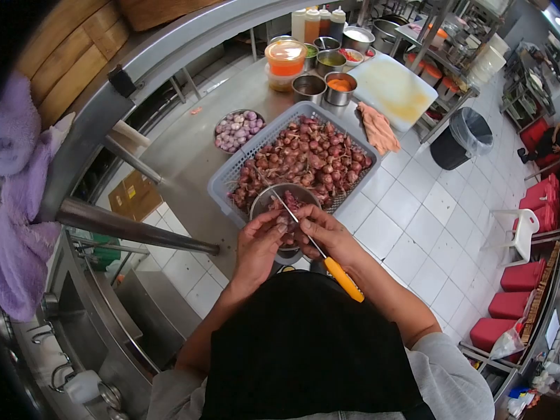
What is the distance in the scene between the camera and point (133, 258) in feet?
4.444

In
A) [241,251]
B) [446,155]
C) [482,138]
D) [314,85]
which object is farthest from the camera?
[446,155]

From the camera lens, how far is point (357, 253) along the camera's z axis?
1.115 feet

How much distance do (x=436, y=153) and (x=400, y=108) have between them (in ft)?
3.869

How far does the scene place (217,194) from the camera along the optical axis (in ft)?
1.786

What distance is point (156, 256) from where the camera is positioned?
55.96 inches

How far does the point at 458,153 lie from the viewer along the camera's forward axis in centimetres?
128.7

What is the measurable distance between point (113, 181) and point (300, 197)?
189.6cm

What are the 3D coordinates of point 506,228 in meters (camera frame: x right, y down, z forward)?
(2.139, 0.136, 1.158)

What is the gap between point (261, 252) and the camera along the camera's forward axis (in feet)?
1.178

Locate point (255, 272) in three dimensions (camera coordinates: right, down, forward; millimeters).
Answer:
(-43, 107, 359)

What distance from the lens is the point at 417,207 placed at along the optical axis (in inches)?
55.32

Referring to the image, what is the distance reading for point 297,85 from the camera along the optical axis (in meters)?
0.684

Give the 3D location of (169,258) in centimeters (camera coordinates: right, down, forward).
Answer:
(-83.0, 34.2, 141.4)

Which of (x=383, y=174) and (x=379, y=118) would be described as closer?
(x=379, y=118)

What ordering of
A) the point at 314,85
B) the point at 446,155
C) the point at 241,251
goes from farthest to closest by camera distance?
the point at 446,155 → the point at 314,85 → the point at 241,251

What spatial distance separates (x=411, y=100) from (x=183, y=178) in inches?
36.53

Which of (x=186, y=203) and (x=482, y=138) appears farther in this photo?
(x=482, y=138)

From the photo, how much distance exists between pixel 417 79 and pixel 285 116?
2.252 ft

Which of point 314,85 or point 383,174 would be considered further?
point 383,174

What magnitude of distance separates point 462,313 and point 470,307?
9.7 centimetres

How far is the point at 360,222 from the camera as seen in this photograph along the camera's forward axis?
4.686ft

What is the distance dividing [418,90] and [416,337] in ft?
3.059
